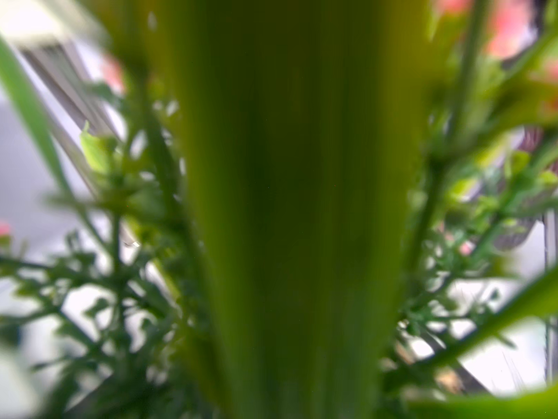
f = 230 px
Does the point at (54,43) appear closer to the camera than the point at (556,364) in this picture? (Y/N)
Y
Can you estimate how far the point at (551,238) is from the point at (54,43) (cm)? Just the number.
68.8
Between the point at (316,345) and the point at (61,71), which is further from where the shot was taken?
point at (61,71)
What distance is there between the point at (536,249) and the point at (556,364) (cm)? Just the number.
19.6
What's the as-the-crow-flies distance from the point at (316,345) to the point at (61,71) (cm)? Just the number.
17.1
